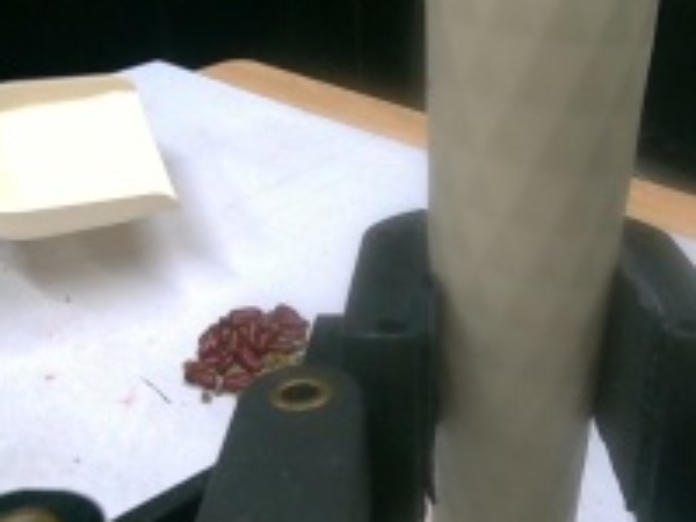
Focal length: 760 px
Tell me the distance from the viewpoint to the surface at 492,353.
8.6 centimeters
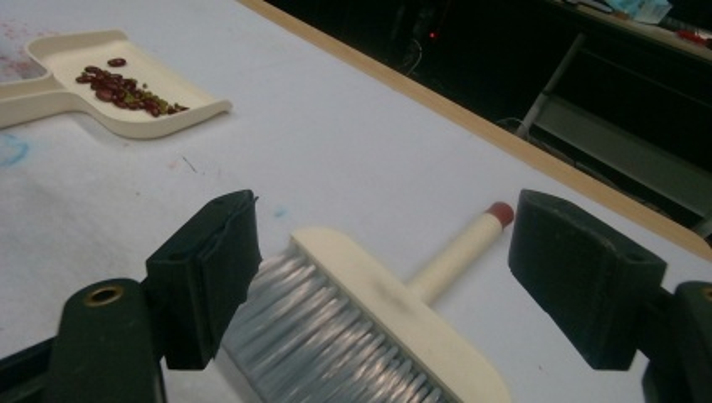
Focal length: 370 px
Tell me the distance from the viewpoint to the surface at 96,242.
22.2 centimeters
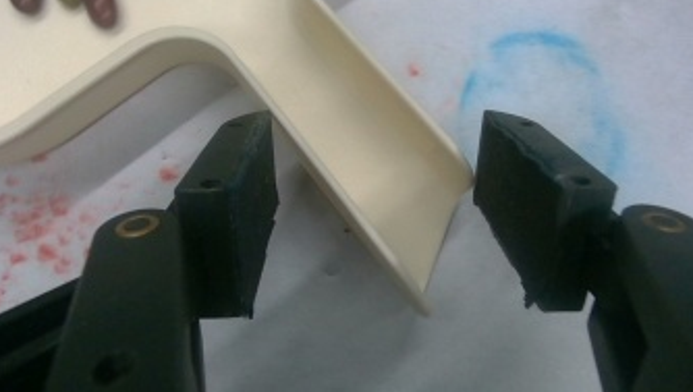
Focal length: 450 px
Tell me the distance from the viewpoint to the surface at 355,351.
11.1 centimeters
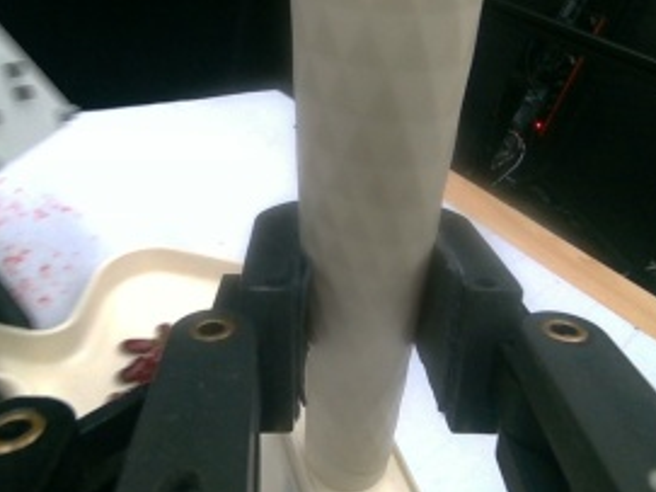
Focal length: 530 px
Tell me the distance from the viewpoint to the surface at 618,23.
161.2 centimeters
